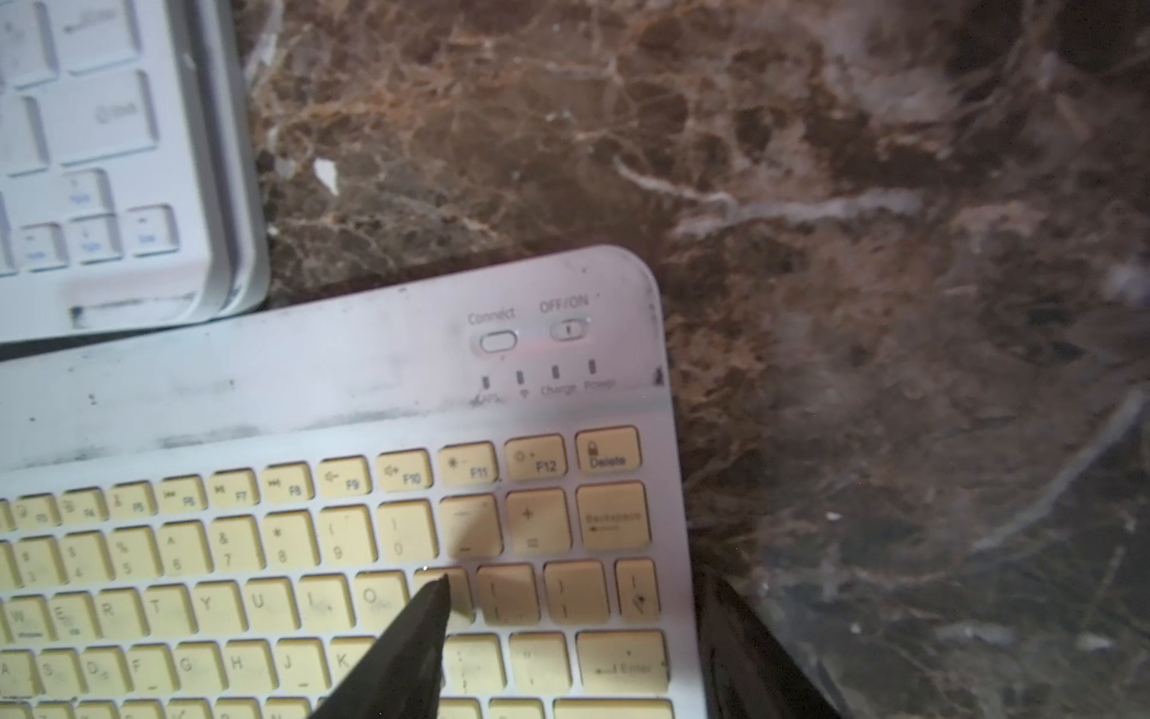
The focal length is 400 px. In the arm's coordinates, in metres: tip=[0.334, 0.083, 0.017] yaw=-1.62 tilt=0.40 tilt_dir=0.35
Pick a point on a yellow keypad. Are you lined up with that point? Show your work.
Yellow keypad: pixel (248, 561)
Spot straight below the gripper: (572, 599)
Gap right in the image ≈ -0.087 m
Gap up in the image ≈ 0.002 m
Image right, in the arm's axes = (cos(yaw), sin(yaw)) = (cos(-1.62), sin(-1.62)) = (-0.049, -0.999)
Image up, in the arm's axes = (-sin(yaw), cos(yaw)) = (0.999, -0.049)
Move = gap right * image right + gap up * image up = -0.087 * (-0.049, -0.999) + 0.002 * (0.999, -0.049) = (0.006, 0.087) m
Goal = tip + move = (0.334, 0.083) + (0.006, 0.087) = (0.340, 0.170) m
Length of the move = sqrt(0.006^2 + 0.087^2) = 0.087 m
Lined up (within 0.02 m)? 0.087 >= 0.02, so no
